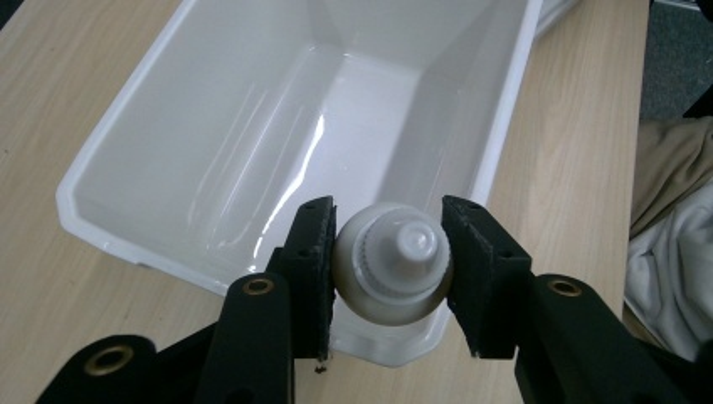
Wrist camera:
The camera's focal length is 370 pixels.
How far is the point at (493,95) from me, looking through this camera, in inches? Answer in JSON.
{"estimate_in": 7.3}
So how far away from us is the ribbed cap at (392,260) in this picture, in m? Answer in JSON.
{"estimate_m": 0.080}
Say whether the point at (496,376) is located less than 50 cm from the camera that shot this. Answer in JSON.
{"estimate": true}
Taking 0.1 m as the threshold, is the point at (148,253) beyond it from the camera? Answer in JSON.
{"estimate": true}
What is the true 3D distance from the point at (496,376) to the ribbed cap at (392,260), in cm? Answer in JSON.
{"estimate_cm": 21.9}
